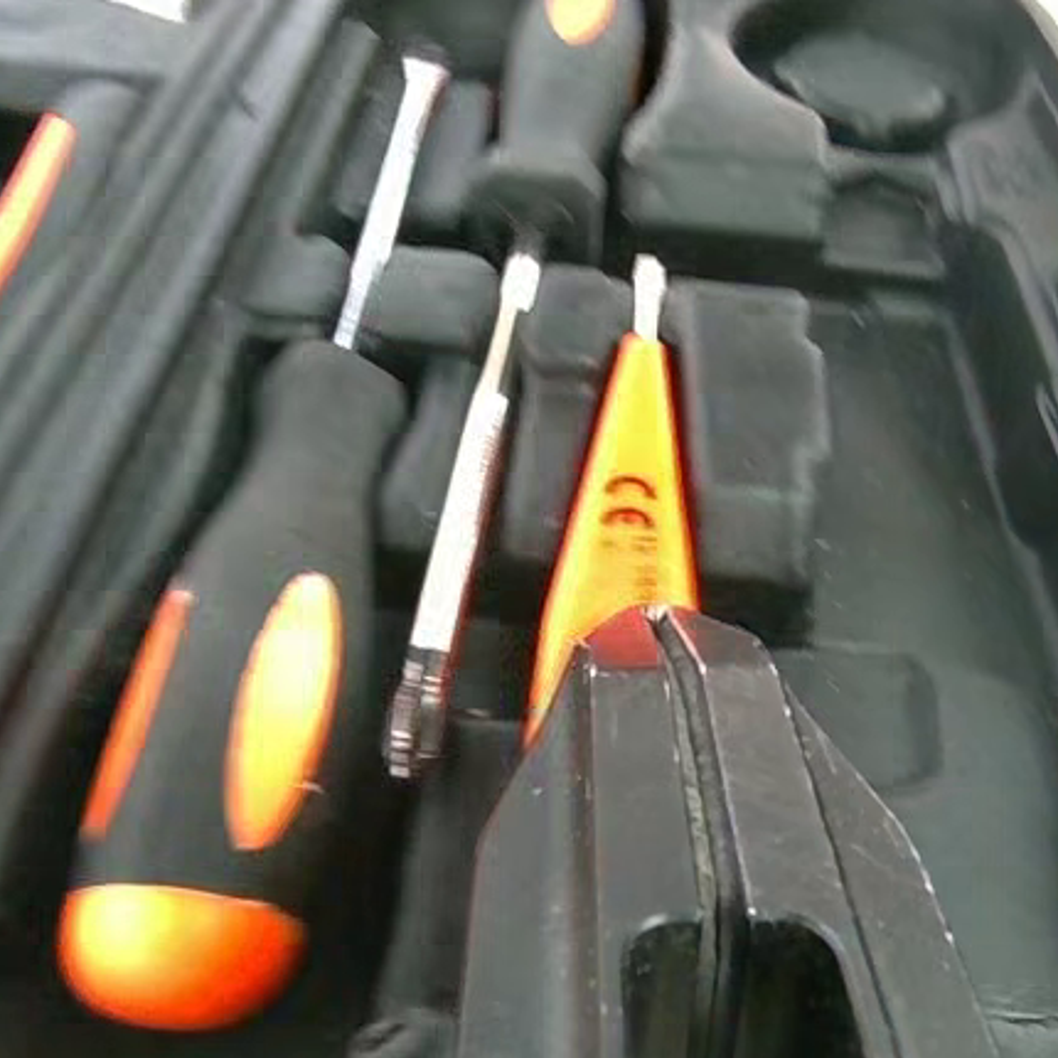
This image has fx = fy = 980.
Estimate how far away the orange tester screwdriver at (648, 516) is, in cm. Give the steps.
Physical span ~ 1.4 cm
Edges: (576, 497), (690, 527)
Apparent span = sqrt((690 - 576)**2 + (527 - 497)**2) = 118 px
Distance = focal length * physical span / apparent span = 980 * 1.4 / 118 = 11.6 cm
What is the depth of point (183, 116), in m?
0.152
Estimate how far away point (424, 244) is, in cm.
15.8
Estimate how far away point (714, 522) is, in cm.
11.9
